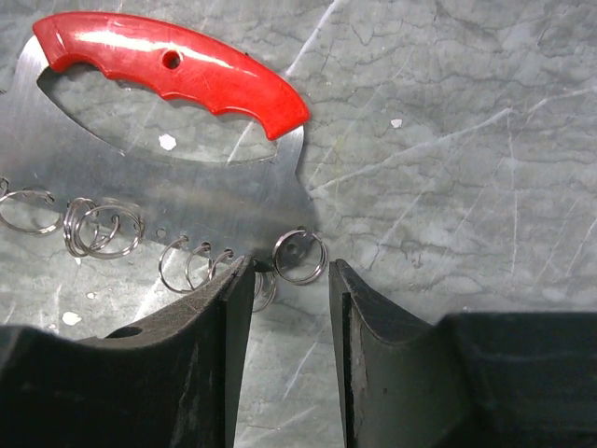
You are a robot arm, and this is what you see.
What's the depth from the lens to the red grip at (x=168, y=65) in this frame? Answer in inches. 5.9 inches
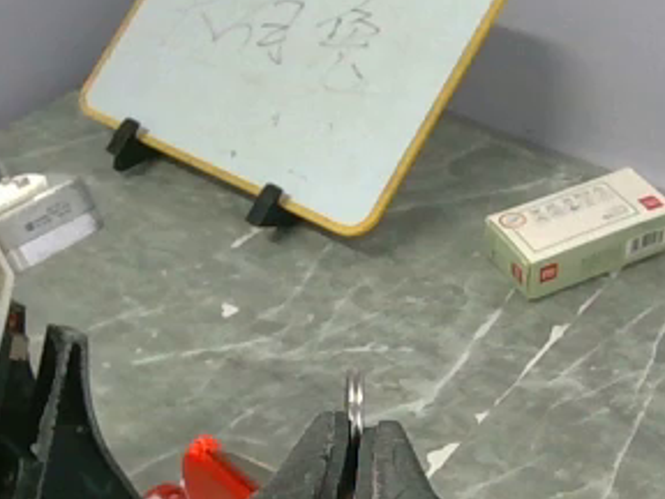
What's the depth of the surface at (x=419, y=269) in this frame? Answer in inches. 23.7 inches
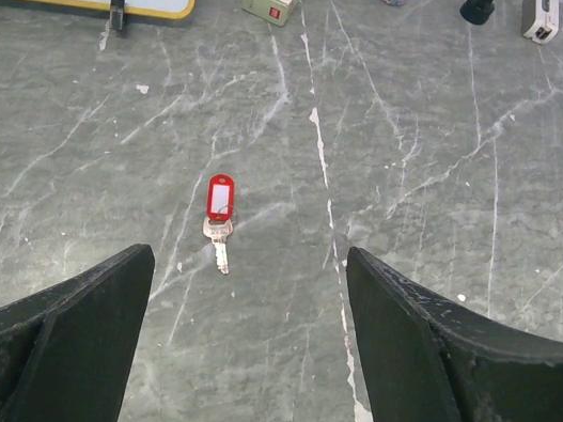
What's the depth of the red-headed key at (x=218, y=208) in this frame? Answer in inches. 14.3 inches
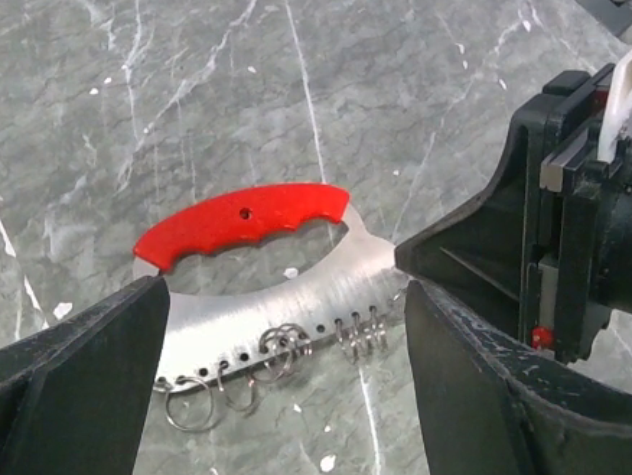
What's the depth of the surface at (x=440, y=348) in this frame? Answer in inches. 4.4 inches
